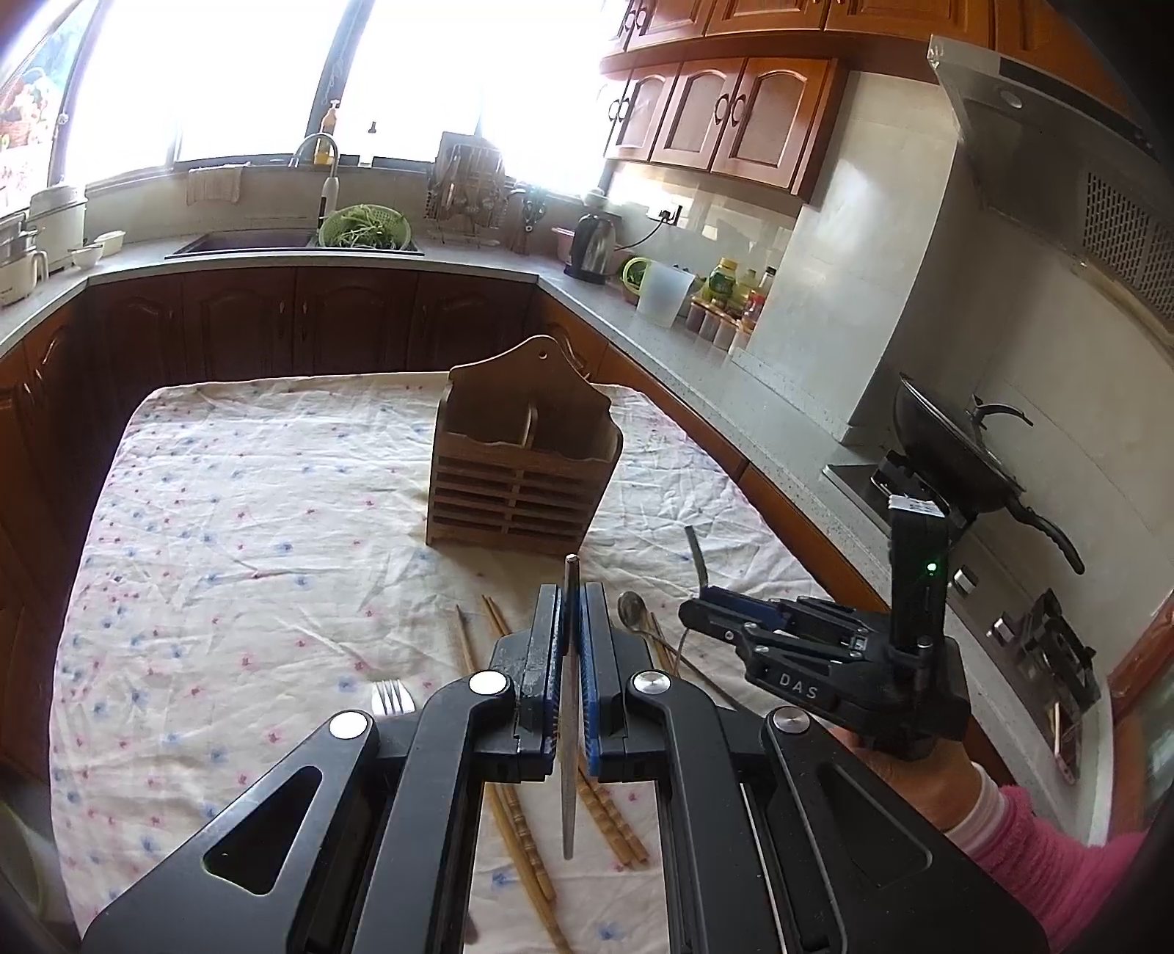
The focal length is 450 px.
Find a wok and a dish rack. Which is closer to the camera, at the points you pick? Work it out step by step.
Wok: pixel (939, 435), depth ≈ 52.7 cm
Dish rack: pixel (527, 445), depth ≈ 34.8 cm
Depths: 34.8 < 52.7
Answer: dish rack
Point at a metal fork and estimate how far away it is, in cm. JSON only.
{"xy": [389, 693], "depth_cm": 26.9}
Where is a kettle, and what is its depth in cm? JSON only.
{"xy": [593, 243], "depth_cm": 135.0}
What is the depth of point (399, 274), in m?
1.114
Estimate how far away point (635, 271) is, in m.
1.126
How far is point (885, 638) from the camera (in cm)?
19.8
